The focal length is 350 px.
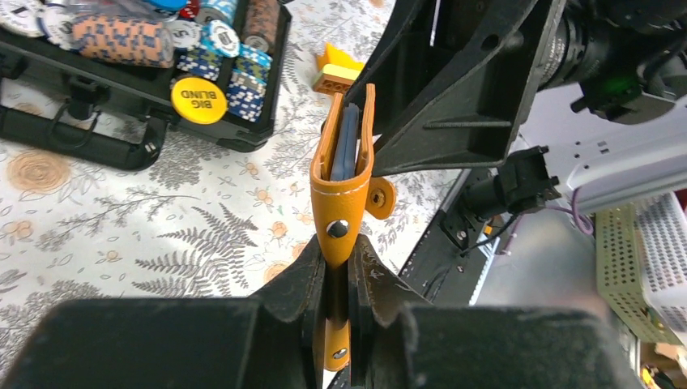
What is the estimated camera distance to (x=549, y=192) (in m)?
0.475

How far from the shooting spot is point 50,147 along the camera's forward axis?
29.4 cm

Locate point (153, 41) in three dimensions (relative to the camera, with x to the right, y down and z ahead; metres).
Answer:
(-0.167, -0.136, 0.301)

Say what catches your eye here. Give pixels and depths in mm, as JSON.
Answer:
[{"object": "card holder", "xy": [344, 182], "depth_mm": 95}]

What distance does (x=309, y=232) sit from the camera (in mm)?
418

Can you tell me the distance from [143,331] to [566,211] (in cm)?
91.3

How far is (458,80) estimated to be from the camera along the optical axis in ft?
0.517

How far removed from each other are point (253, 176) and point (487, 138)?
28.2cm

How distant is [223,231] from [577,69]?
1.080 feet

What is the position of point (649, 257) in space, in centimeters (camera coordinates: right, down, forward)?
(61.7, 12.0, 69.8)

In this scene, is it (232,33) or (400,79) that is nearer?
(400,79)

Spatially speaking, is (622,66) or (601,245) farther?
(601,245)

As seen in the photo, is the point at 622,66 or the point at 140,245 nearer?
the point at 622,66

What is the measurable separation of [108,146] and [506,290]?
589 mm

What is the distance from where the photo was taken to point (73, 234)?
0.292 meters

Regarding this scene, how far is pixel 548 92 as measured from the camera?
2.382 ft

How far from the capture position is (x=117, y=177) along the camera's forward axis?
32.5 cm

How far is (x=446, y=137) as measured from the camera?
18.1cm
